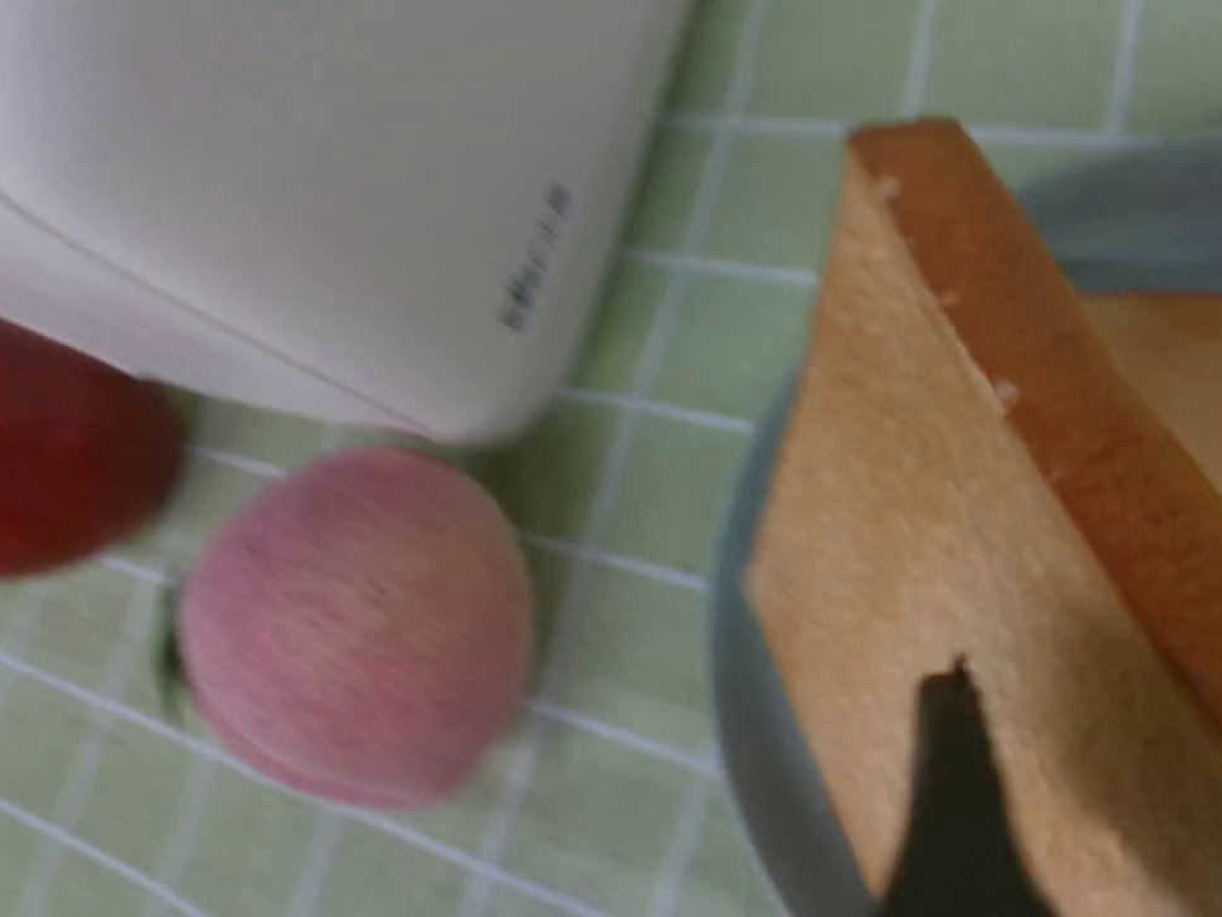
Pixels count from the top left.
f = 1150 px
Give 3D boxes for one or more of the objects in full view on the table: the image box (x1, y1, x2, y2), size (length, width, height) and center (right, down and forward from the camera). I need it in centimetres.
1. pink peach: [177, 448, 532, 809]; [7.3, 5.2, 7.4]; [-4.4, 4.0, 26.5] cm

